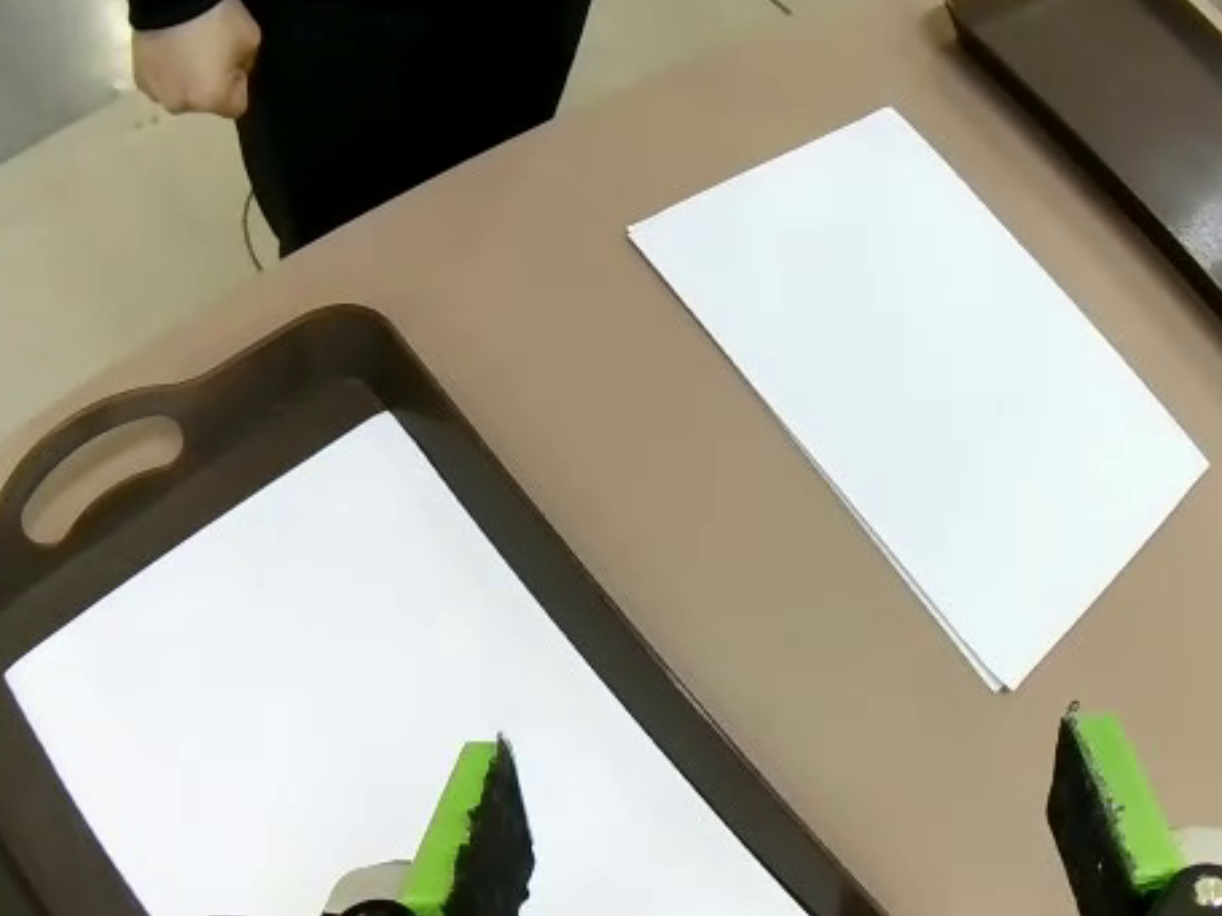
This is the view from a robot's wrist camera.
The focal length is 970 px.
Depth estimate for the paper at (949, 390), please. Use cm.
50.4 cm
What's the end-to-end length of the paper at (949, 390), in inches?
11.8 in
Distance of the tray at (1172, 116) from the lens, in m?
0.669 m
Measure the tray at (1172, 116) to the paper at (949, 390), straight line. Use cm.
35.9 cm
